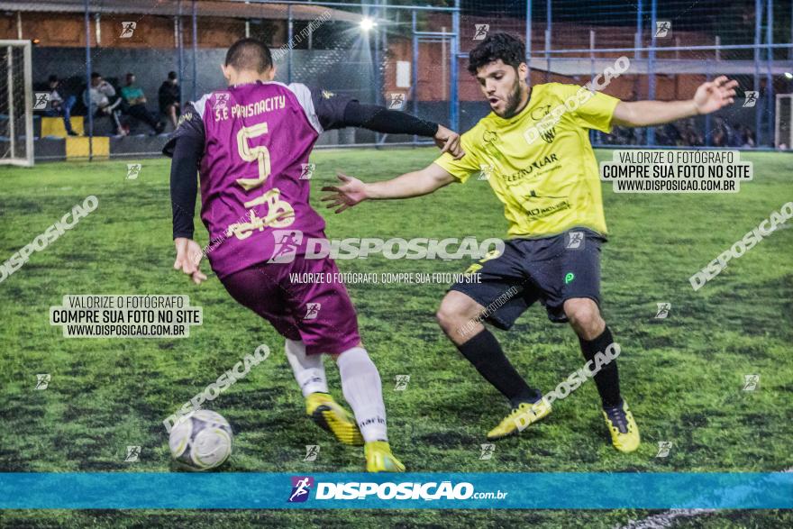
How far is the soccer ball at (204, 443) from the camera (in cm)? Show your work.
Opposite edges: (168, 440), (232, 440)
Real size ≈ 24.5 cm
Size in the image = 232 - 168 = 64 px
Focal length ≈ 1100 px
Depth = focal length · real size / size in the image = 1100 · 24.5 / 64 = 421.1 cm
